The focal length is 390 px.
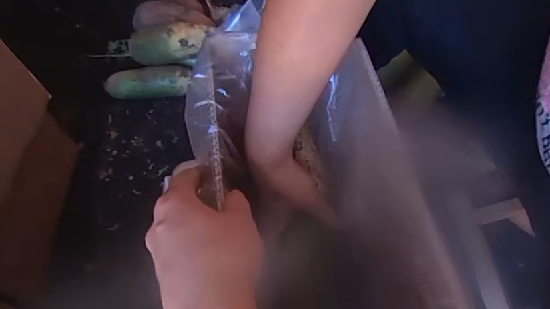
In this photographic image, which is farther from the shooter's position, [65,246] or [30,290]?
[65,246]

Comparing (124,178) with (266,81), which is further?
(124,178)

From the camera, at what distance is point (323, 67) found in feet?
0.912

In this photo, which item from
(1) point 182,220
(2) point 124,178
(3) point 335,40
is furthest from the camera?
(2) point 124,178

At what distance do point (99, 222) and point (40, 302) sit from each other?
138mm

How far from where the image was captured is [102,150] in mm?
698

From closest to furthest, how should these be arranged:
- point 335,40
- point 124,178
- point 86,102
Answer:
point 335,40 < point 124,178 < point 86,102

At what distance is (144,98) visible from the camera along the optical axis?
74.8 cm

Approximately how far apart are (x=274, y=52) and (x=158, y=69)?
0.510m

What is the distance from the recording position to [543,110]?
0.264 metres

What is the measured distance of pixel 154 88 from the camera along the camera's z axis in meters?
0.722

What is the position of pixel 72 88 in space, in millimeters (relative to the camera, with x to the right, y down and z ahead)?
(-378, -124, 733)

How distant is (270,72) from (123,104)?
548 mm

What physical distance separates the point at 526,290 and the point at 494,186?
0.152m

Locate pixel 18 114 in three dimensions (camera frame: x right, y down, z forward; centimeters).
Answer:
(-34.9, -5.5, 53.5)

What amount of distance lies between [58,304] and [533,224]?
68.4 centimetres

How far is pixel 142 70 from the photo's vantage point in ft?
2.384

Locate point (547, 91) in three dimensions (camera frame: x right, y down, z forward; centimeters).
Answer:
(17.2, -4.0, 24.7)

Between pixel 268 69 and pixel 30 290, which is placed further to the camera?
pixel 30 290

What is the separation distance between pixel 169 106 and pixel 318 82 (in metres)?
0.519

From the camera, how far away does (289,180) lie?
368mm

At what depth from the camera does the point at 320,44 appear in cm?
26.3

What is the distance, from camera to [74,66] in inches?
29.70
